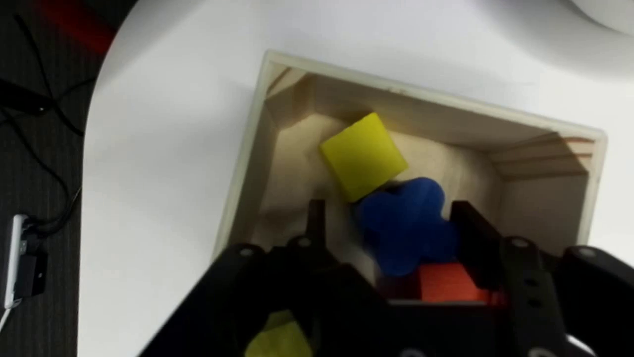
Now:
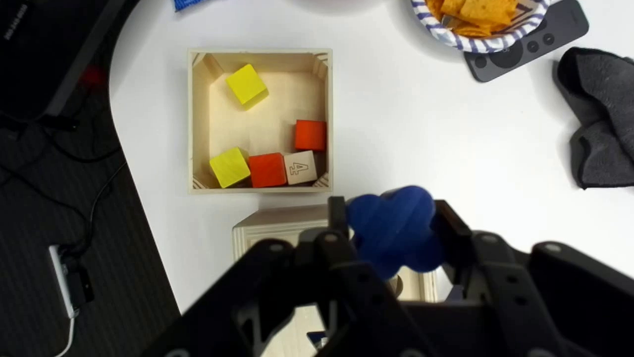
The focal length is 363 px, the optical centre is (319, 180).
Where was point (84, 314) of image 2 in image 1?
[25, 306]
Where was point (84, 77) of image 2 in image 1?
[75, 33]
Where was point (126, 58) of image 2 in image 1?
[147, 20]
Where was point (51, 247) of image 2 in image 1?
[18, 216]
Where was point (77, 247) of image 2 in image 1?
[46, 225]
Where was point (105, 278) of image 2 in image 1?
[64, 272]
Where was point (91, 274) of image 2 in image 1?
[51, 262]
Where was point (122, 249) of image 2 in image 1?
hidden
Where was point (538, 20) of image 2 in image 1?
out of view
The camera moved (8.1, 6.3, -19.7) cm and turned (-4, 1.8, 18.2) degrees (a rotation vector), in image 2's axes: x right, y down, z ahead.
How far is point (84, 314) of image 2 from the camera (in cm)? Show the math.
Same point in image 1: (25, 306)
Lens distortion: small
With the camera's turn undone = (25, 306) rotated by (4, -1.8, -18.2) degrees = (65, 367)
Disparity in y = 367 - 314 = 53 px
Pixels from centre = 367 - 180 = 187 px
Depth = (focal length * move down - pixels from centre * move ahead) / disparity = (363 * 6.3 - 187 * (-19.7)) / 53 = (2286.9 - (-3683.9)) / 53 = 5970.8 / 53 = 112.7 cm
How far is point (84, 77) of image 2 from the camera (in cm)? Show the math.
Same point in image 1: (75, 33)
Lens distortion: small
With the camera's turn undone = (75, 33) rotated by (4, -1.8, -18.2) degrees = (12, 90)
Disparity in x = 12 - 84 = -72 px
Pixels from centre = 12 - 319 = -307 px
Depth = (focal length * move right - pixels from centre * move ahead) / disparity = (363 * 8.1 - (-307) * (-19.7)) / (-72) = (2940.3 - 6047.9) / (-72) = -3107.6 / (-72) = 43.2 cm
